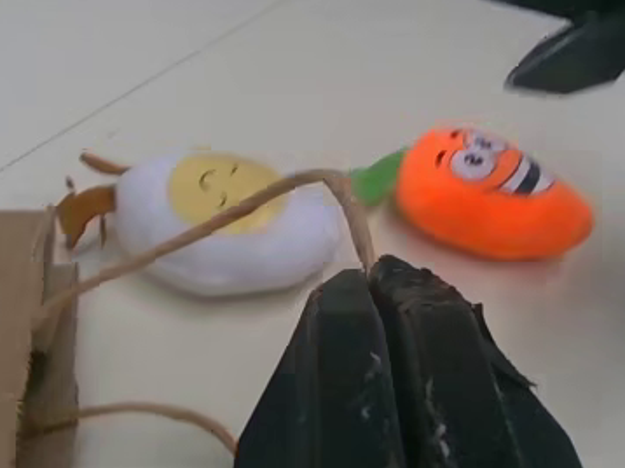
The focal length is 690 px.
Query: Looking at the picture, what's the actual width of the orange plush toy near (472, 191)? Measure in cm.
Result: I'd estimate 5.2 cm.
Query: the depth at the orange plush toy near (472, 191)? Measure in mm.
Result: 308 mm.
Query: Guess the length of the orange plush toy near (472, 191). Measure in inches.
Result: Somewhere around 3.3 in.
